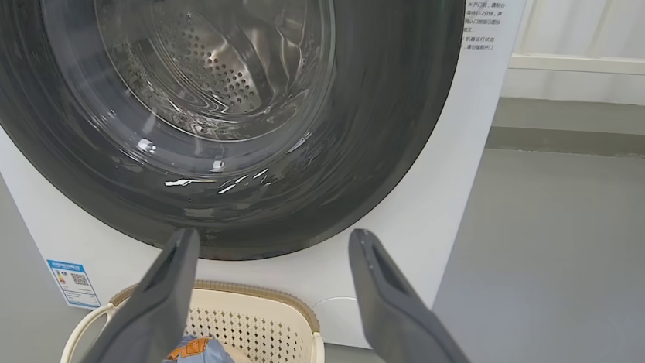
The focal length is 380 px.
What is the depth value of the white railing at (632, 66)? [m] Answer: 1.138 m
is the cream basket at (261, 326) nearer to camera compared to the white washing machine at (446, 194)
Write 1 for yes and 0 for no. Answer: 0
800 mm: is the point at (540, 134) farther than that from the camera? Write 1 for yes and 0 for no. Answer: 1
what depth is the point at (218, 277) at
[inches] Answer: 20.0 in
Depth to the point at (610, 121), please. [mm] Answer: 1201 mm
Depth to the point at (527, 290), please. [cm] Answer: 71.9 cm
